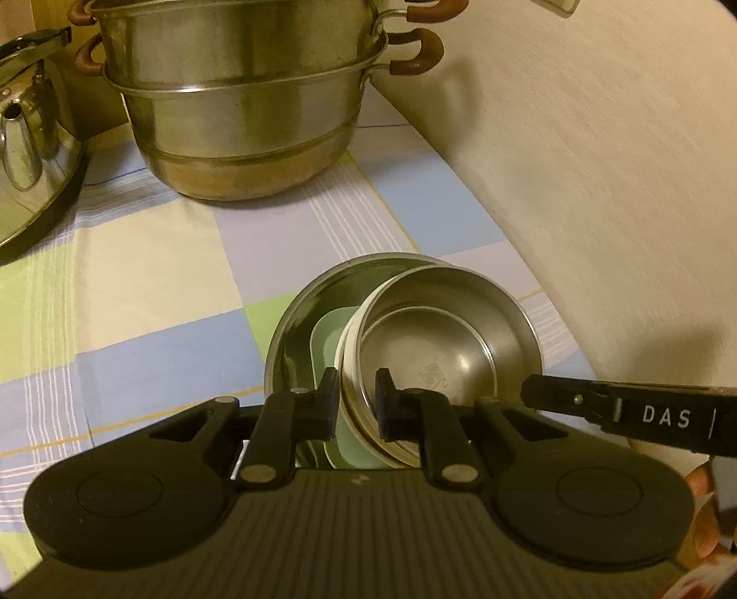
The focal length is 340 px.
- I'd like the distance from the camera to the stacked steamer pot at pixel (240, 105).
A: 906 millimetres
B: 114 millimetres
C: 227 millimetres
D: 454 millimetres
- C
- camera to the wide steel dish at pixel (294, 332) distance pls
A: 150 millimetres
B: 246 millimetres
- B
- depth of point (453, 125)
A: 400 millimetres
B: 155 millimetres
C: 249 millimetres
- A
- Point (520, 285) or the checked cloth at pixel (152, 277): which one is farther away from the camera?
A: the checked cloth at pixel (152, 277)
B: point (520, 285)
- B
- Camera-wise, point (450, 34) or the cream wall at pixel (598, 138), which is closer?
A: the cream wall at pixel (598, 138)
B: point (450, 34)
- A
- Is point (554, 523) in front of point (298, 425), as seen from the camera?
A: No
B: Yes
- B
